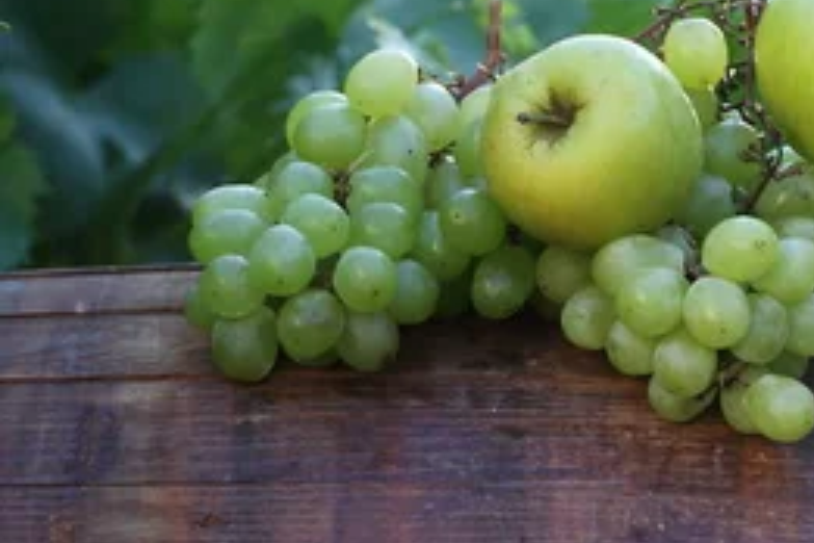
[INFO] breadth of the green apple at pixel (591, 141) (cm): 6.8
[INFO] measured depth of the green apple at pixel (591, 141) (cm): 108.5
